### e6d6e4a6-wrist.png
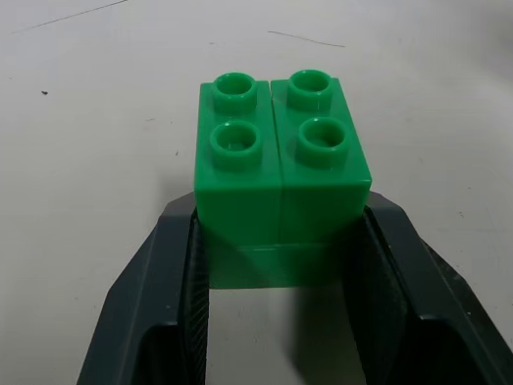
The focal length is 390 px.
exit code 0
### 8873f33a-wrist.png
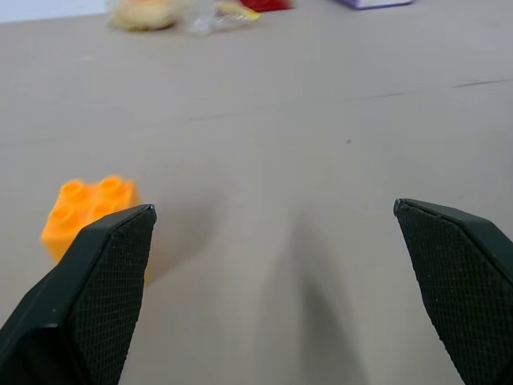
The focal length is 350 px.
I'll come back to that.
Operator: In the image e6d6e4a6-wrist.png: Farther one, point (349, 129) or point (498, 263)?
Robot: point (498, 263)
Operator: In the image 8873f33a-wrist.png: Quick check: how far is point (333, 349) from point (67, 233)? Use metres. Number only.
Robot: 0.113
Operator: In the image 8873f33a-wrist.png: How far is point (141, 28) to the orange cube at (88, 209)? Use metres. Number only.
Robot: 0.420
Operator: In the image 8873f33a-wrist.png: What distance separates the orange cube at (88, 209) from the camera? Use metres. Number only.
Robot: 0.143
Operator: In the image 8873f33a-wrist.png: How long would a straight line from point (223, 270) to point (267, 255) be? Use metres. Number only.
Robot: 0.023
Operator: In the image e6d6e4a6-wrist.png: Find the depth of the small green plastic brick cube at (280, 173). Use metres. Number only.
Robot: 0.073
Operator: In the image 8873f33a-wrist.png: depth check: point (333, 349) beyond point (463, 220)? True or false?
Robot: true
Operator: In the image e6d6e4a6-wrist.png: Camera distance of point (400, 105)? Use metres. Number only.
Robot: 0.148
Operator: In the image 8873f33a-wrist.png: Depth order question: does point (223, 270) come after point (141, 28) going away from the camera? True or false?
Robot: false
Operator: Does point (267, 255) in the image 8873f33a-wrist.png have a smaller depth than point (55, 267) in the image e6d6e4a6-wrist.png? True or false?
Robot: false
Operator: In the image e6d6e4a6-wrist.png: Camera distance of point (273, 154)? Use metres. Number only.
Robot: 0.077
